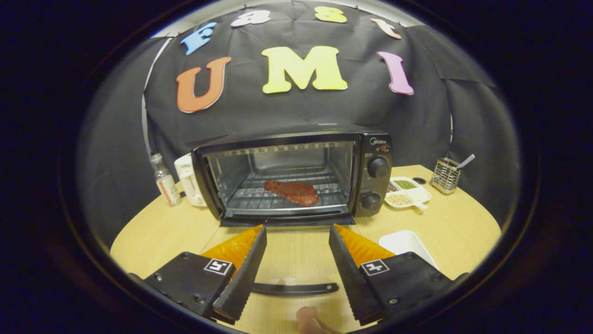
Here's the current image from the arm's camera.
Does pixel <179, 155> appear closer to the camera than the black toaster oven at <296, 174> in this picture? No
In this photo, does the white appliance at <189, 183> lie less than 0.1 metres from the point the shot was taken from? No
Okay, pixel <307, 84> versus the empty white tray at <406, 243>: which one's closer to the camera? The empty white tray at <406, 243>
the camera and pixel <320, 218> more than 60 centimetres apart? No
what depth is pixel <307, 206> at Approx. 28.5 centimetres
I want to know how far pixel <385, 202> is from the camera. Approx. 32.2 centimetres
